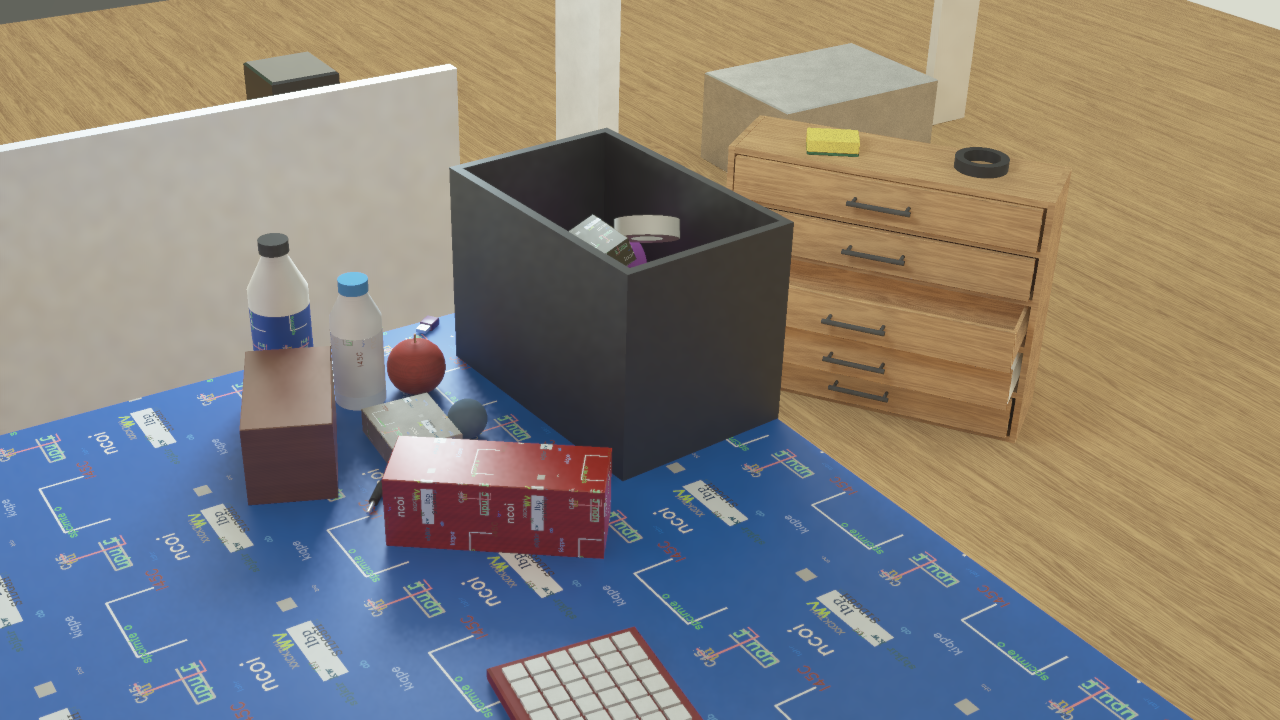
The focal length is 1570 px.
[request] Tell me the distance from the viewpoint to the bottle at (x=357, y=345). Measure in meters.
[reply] Estimated at 1.56 m.
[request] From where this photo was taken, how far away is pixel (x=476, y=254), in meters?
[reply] Roughly 1.60 m from the viewpoint.
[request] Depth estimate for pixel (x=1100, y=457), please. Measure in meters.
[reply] It's about 3.26 m away.
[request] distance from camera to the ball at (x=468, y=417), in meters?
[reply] 1.53 m, roughly.
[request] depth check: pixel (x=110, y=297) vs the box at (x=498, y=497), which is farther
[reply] It's pixel (x=110, y=297).
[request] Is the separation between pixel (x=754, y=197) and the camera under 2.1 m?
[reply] No
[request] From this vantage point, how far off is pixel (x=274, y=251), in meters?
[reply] 1.53 m, roughly.
